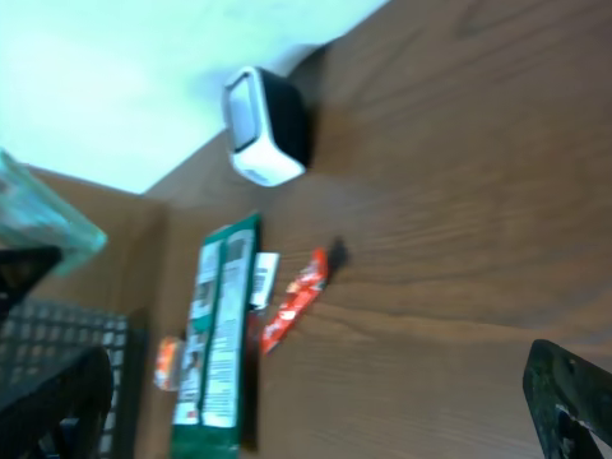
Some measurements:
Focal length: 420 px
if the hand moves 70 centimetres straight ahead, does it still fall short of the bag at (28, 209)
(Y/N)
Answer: N
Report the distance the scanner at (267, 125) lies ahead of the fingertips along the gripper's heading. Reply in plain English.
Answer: That'd be 39.4 centimetres.
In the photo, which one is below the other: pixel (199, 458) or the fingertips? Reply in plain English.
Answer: Pixel (199, 458) appears below the fingertips in the photo.
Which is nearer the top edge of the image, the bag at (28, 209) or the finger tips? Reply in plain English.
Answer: The bag at (28, 209) is nearer the top of the image than the finger tips.
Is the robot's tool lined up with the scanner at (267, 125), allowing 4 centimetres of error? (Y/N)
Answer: N
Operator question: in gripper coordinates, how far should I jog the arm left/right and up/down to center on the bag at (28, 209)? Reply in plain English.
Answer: Go 26.9 centimetres to the left and 7.4 centimetres down.
